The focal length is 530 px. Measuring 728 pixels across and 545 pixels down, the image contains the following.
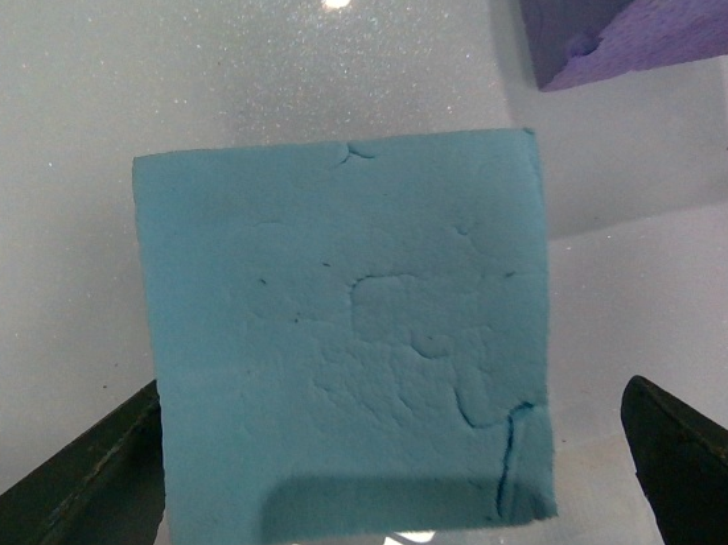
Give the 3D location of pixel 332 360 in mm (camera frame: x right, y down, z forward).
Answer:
(-4, 12, 72)

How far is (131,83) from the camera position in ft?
0.444

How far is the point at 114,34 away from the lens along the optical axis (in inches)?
5.32

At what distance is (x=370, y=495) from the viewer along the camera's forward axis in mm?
72

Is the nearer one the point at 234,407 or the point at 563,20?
the point at 234,407

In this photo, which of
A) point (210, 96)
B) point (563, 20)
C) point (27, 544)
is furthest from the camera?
point (210, 96)

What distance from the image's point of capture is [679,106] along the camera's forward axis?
0.466 feet

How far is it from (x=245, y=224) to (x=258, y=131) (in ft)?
0.237

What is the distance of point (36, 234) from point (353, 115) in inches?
3.43

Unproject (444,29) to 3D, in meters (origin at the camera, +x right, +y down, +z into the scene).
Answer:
(0.021, -0.065, 0.140)

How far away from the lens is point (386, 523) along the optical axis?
0.236 ft

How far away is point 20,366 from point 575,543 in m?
0.149

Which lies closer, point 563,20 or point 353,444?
point 353,444

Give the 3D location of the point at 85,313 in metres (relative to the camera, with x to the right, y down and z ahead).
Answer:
(-0.072, 0.011, 0.134)

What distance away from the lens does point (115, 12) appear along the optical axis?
0.135 meters

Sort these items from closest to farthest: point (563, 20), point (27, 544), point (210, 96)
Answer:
1. point (27, 544)
2. point (563, 20)
3. point (210, 96)

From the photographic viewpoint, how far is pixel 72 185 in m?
0.134

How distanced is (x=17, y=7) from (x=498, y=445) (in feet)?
0.507

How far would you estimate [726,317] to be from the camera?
0.142 metres

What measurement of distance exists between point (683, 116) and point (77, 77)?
16.1cm

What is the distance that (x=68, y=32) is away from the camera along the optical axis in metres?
0.134

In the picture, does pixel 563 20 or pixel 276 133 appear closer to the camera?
pixel 563 20

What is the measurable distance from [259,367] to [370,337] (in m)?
0.016
